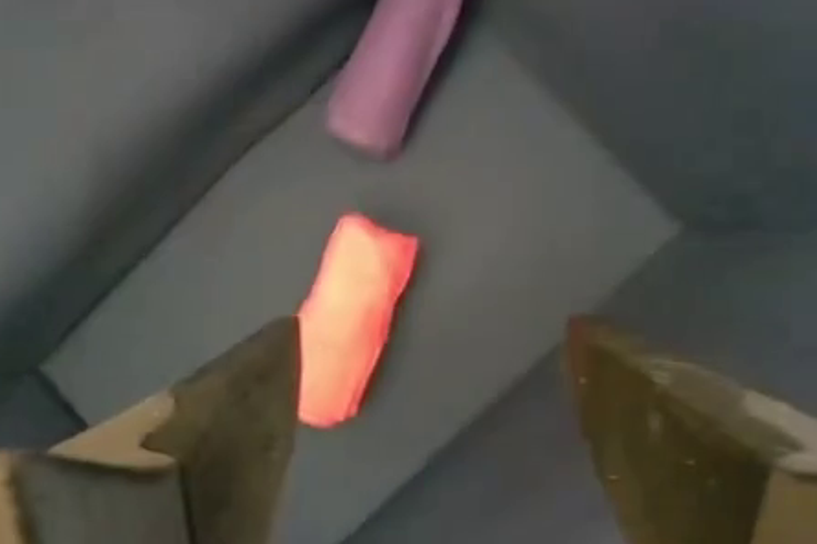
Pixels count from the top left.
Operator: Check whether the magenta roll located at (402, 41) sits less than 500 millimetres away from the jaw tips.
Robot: Yes.
